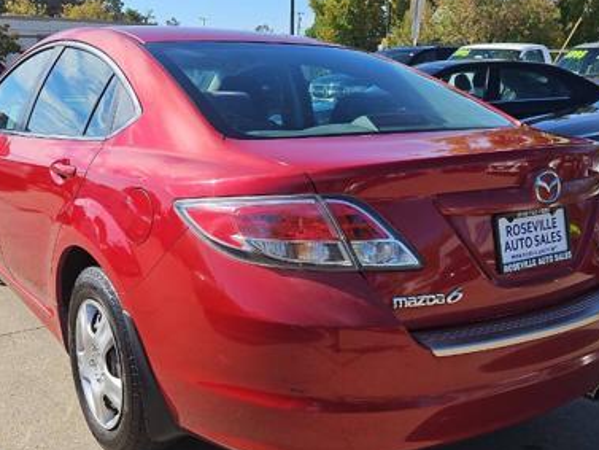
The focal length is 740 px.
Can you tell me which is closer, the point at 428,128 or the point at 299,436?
the point at 299,436

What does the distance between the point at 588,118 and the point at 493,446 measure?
4.43 meters

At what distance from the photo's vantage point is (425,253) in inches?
83.5

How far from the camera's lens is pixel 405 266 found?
208 cm

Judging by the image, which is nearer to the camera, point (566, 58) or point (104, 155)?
point (104, 155)

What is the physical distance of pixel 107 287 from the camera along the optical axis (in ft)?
8.65

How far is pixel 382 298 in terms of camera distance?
205 centimetres

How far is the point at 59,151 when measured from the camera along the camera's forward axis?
10.2 feet

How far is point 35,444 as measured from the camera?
3.01 metres

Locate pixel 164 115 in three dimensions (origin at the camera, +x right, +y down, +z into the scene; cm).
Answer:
(-47, -38, 262)

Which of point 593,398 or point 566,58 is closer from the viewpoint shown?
point 593,398

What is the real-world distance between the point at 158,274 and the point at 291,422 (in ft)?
2.09

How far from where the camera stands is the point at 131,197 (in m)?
2.49

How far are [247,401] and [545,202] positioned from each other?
115 cm

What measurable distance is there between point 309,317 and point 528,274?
797 mm

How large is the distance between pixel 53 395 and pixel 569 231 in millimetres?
2414

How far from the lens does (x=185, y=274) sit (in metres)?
2.21

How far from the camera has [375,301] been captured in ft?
6.69

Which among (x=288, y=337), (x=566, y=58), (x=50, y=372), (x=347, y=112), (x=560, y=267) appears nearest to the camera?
(x=288, y=337)

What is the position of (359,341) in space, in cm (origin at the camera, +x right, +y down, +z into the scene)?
(17, 32, 201)

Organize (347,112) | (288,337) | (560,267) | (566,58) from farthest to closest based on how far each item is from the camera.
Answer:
(566,58), (347,112), (560,267), (288,337)

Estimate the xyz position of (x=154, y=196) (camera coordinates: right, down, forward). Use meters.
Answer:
(-0.46, -0.09, 2.37)

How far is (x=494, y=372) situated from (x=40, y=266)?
6.92ft
